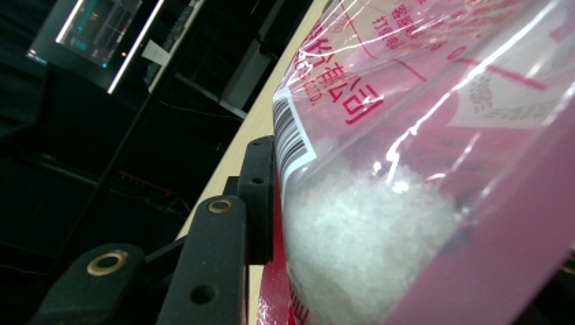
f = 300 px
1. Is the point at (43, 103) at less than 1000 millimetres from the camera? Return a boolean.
false
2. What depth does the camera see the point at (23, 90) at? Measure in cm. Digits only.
172.4
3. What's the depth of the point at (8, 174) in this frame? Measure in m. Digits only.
1.302
